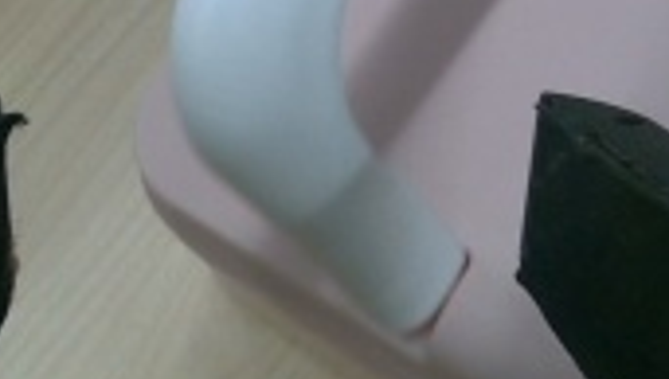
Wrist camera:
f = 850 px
The depth of the point at (627, 349) is 9.1 cm.
From the lens, the point at (248, 326) is about 32.0 cm away.
Seen from the camera, the point at (162, 5) lies further off than the point at (580, 197) by about 25.5 cm.
The z-distance from the camera to the point at (142, 72) is 34.4 cm.
From the lens, the point at (283, 330) is about 32.0 cm away.
Seen from the camera, the point at (29, 44) lies at a depth of 34.4 cm.
